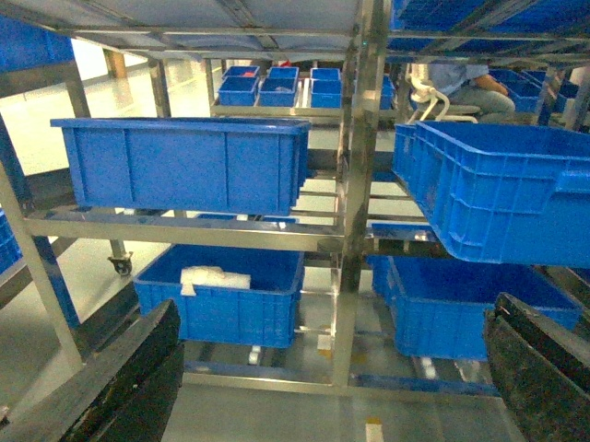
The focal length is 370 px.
Q1. camera to point (498, 176) distance pls
I need it in cm.
A1. Close to 49.2 cm.

Q2. camera to point (448, 177) distance pls
I need it in cm.
A2. Close to 61.6 cm.

Q3. camera to point (106, 24) distance pls
I need it in cm.
A3. Close to 77.2 cm.

Q4. camera to point (118, 311) distance pls
I need it in cm.
A4. Close to 108.2 cm.

Q5. camera to point (506, 203) distance pls
I need it in cm.
A5. Close to 50.6 cm.

Q6. camera to point (56, 424) distance pls
I need it in cm.
A6. Close to 6.5 cm.

Q7. Straight-line distance, point (448, 177) to point (498, 176) in cm?
A7. Around 12.6 cm, point to point.

Q8. What's the camera depth reading for point (215, 316) in cm?
A8. Estimated at 95.6 cm.

